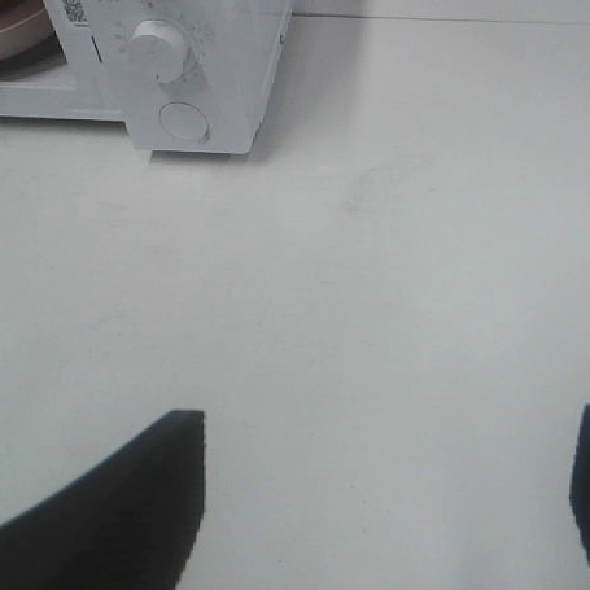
the round button at pixel (184, 122) side relative to gripper (left/right) - left
the microwave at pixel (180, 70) side relative to gripper (left/right) - left
Own-frame vertical end effector shift toward the round button at pixel (184, 122) - up
camera-to-round button at pixel (184, 122) distance - 49.0cm
gripper-frame up/down to the microwave - up 5.1cm
